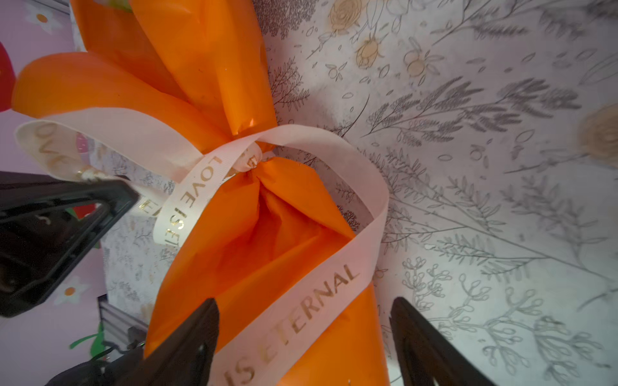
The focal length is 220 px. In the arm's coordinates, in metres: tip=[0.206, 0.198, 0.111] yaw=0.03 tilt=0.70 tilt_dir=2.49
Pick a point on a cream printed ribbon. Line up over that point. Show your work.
Cream printed ribbon: pixel (265, 350)
Where the gripper would land: (331, 284)
Offset right in the picture ~ -0.018 m
Offset up in the picture ~ -0.021 m
Picture right, in the arm's axes = (cos(yaw), sin(yaw)) = (cos(0.03), sin(0.03)) = (1.000, 0.030)
Picture up, in the arm's axes = (-sin(yaw), cos(yaw)) = (-0.030, 1.000)
Move = offset right * picture right + offset up * picture up = -0.018 * (1.000, 0.030) + (-0.021) * (-0.030, 1.000) = (-0.017, -0.022) m
Goal = tip + move = (0.206, 0.198) + (-0.017, -0.022) = (0.189, 0.176) m
Length of the move = sqrt((-0.017)**2 + (-0.022)**2) = 0.028 m
Lined up before moving (within 0.02 m)? 0.028 >= 0.02, so no
